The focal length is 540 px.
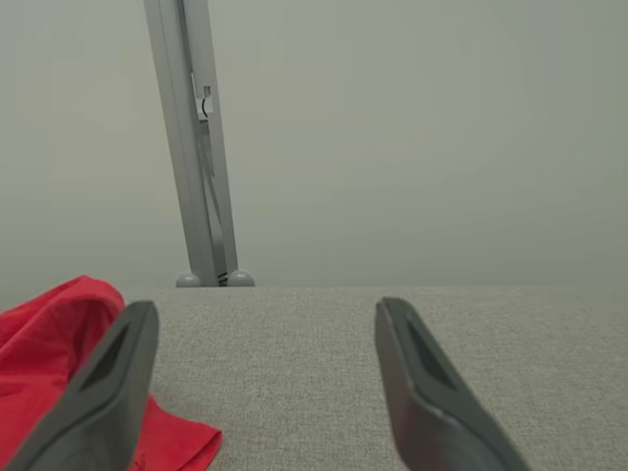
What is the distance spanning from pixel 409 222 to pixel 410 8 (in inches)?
10.14

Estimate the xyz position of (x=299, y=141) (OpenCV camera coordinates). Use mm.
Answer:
(-20, -121, 702)

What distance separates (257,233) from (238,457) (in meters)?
0.499

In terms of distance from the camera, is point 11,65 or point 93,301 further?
point 11,65

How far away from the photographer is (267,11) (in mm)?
647

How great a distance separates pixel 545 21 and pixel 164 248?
0.551m

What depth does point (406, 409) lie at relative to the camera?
88 mm

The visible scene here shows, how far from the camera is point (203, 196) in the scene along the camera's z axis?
2.444ft

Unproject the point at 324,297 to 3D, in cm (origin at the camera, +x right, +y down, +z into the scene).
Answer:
(0.9, 5.3, 46.4)

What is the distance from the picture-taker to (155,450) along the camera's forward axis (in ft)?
0.878

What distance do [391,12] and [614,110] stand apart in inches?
10.93

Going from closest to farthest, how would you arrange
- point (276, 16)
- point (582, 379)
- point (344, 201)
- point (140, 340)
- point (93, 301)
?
point (140, 340)
point (93, 301)
point (582, 379)
point (276, 16)
point (344, 201)

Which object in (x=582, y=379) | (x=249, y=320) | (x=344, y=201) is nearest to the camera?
(x=582, y=379)

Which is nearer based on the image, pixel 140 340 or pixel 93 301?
pixel 140 340

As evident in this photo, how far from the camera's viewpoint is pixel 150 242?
2.517 feet

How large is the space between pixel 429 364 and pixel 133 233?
727 mm

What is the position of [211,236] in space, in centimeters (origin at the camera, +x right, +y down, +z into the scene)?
(-14.9, 0.1, 76.8)

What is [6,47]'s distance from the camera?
0.674m

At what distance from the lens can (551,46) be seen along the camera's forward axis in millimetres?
634

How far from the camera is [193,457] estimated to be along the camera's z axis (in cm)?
27.3

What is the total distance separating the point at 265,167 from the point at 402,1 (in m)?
0.252

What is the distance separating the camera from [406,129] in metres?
0.683

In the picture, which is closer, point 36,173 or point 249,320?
point 249,320
